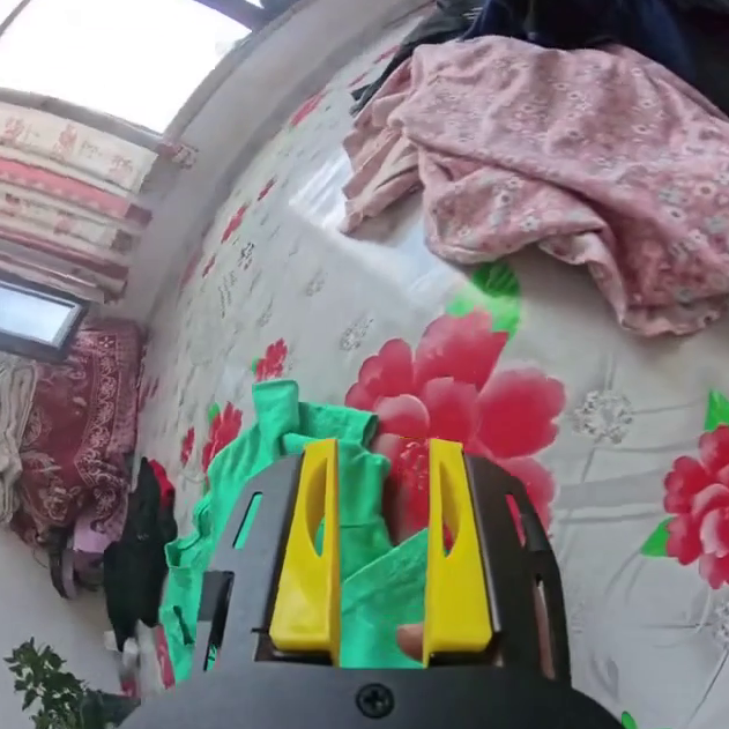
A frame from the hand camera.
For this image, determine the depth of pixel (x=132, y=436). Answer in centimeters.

The camera is 102.3 cm from pixel (x=132, y=436).

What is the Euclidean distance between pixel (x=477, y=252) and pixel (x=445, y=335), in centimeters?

roughly 6.4 cm

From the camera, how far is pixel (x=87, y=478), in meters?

The camera is 0.803 m from pixel (x=87, y=478).

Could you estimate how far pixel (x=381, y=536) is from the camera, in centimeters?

The camera is 19.9 cm from pixel (x=381, y=536).

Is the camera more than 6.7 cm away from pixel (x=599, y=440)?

yes

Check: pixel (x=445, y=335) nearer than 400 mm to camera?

yes

